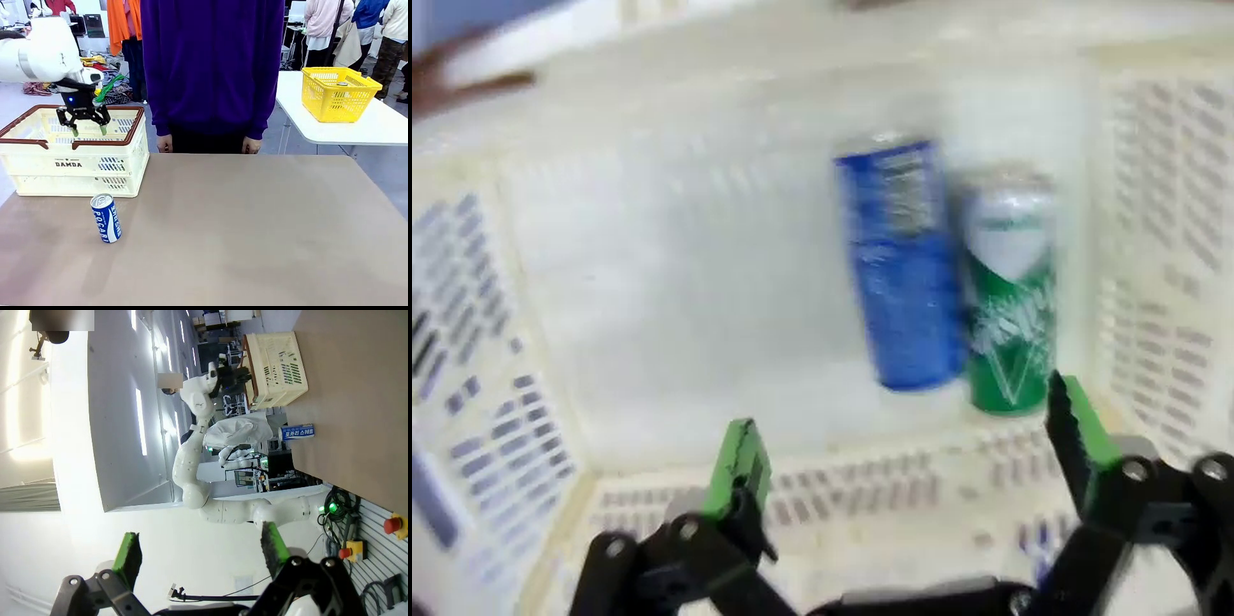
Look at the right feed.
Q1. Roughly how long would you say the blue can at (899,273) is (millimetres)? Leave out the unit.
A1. 137

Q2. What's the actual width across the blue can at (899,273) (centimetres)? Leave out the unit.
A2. 5.6

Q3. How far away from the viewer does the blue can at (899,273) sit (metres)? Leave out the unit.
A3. 0.249

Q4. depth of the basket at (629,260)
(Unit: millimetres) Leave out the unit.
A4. 281

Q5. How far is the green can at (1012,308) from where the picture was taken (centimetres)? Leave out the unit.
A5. 25.8

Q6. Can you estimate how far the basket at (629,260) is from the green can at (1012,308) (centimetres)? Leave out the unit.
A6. 21.6

